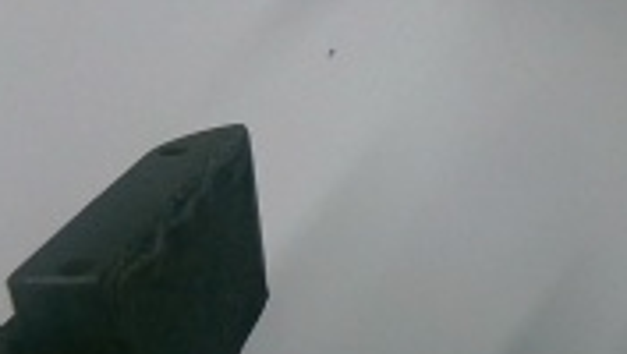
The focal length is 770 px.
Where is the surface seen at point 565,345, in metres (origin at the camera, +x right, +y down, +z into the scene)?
(0.044, 0.030, 0.128)

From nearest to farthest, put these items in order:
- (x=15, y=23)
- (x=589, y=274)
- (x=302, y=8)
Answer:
1. (x=589, y=274)
2. (x=302, y=8)
3. (x=15, y=23)

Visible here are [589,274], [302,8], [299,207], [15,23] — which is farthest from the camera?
[15,23]

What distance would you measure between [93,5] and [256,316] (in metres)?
0.14

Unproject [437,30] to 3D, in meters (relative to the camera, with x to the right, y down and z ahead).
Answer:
(0.029, -0.035, 0.180)

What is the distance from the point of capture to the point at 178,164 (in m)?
0.10

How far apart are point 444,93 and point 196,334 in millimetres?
96

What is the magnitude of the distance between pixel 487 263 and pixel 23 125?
0.12m

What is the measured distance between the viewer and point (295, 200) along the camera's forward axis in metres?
0.16

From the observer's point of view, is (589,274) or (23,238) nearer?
(589,274)

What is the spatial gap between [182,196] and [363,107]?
0.09m

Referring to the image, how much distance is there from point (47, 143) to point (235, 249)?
105 millimetres

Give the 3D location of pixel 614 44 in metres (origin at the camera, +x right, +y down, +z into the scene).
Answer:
(0.067, -0.030, 0.163)

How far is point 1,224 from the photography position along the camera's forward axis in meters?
0.18

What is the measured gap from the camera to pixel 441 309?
0.14 metres

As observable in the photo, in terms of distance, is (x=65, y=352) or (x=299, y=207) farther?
(x=299, y=207)

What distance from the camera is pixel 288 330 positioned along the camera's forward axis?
146 mm

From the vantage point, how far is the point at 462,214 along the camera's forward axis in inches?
5.89

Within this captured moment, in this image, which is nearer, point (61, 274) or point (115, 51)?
point (61, 274)

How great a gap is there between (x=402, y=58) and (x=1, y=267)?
9.5cm

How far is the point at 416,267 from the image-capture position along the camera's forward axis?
146mm

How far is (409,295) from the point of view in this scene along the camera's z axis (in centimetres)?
14.3

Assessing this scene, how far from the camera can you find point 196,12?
0.20 metres
